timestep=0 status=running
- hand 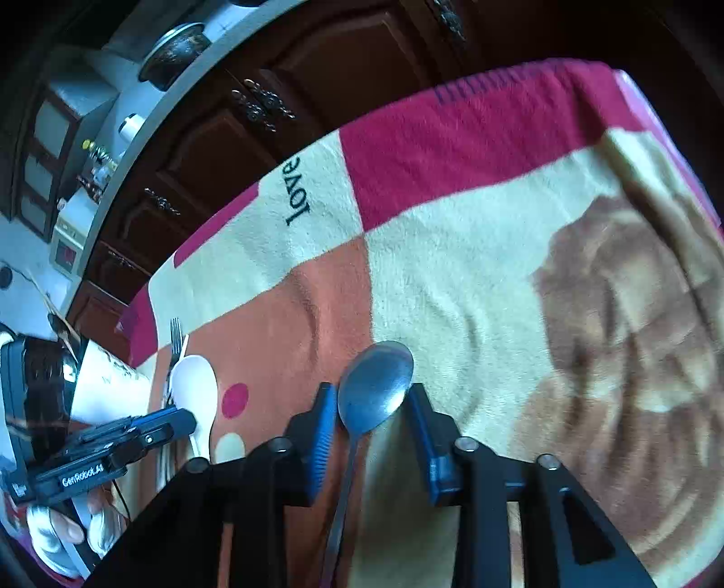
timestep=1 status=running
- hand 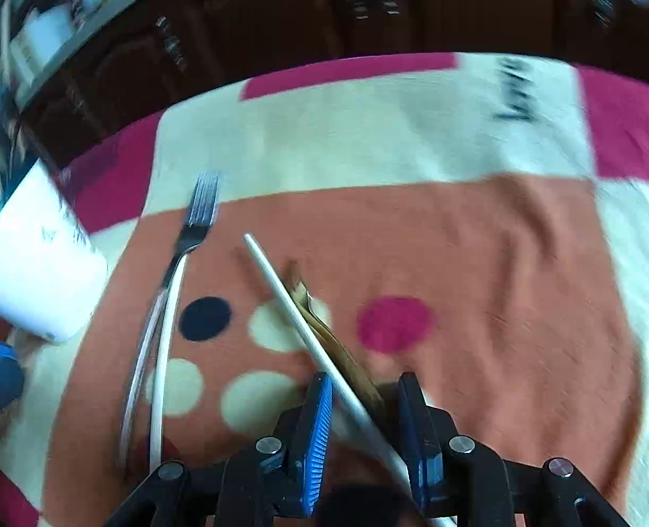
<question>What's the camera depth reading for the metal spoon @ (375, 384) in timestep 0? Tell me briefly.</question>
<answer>12.9 centimetres, roughly.</answer>
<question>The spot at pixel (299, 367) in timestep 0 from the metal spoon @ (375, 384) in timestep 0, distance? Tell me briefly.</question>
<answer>Roughly 6.3 centimetres in a straight line.</answer>
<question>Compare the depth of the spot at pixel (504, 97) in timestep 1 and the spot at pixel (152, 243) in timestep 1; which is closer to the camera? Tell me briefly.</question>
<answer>Should be the spot at pixel (504, 97) in timestep 1.</answer>
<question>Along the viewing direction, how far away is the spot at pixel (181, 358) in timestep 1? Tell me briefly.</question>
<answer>16.0 centimetres from the camera.</answer>
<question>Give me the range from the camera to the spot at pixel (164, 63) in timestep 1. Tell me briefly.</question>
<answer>Close to 58.7 centimetres.</answer>
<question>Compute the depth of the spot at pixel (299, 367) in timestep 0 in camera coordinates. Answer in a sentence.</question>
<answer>It's roughly 17.2 centimetres from the lens.</answer>
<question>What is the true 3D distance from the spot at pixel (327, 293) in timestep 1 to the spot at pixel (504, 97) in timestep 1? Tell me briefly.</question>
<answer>roughly 16.5 centimetres</answer>
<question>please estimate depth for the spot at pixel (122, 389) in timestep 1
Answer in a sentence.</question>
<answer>The camera is 16.0 centimetres from the spot at pixel (122, 389) in timestep 1.</answer>
